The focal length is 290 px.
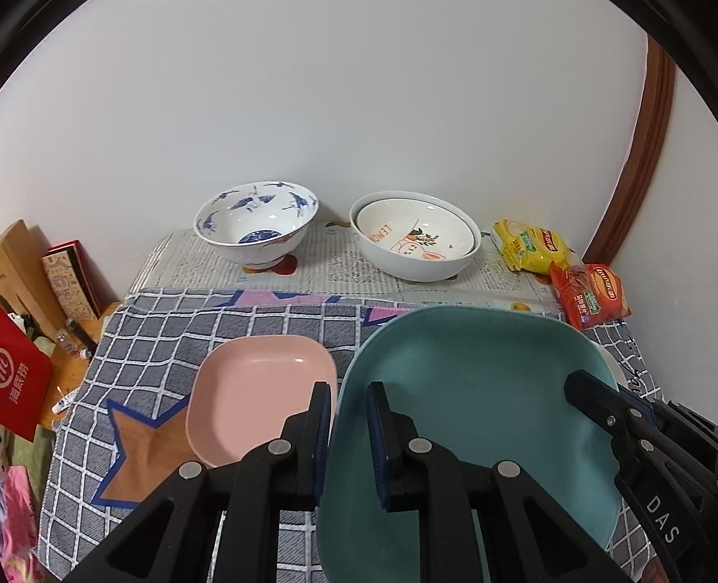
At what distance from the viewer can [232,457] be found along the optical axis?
216 millimetres

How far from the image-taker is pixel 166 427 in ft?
0.728

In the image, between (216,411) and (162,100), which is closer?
(216,411)

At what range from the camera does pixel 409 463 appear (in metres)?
0.071

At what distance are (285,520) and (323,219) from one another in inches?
18.23

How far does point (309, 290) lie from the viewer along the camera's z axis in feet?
1.273

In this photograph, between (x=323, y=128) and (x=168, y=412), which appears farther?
(x=323, y=128)

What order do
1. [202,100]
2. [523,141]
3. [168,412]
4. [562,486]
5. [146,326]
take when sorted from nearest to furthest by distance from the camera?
[562,486]
[168,412]
[146,326]
[202,100]
[523,141]

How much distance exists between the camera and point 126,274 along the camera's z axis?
1.759ft

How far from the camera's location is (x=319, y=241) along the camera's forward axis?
47.4cm

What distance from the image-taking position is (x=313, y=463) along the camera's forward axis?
71 millimetres

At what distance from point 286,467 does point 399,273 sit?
1.076 ft

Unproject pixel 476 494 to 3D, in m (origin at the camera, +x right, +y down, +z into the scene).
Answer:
(0.033, 0.055, 0.061)

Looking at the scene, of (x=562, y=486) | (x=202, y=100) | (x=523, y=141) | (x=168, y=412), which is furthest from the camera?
(x=523, y=141)

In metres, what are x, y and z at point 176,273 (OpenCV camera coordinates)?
(-0.284, -0.034, 0.393)

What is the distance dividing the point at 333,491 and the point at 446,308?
0.094 meters

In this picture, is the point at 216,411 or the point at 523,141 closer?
the point at 216,411

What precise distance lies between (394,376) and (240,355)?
214mm

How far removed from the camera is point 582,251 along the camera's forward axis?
595 mm

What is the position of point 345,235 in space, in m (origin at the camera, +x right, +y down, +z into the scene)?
(-0.022, -0.096, 0.492)

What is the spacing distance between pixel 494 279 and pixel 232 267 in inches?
16.34

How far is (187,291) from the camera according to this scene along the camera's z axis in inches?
14.39

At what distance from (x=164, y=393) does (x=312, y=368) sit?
0.163 meters
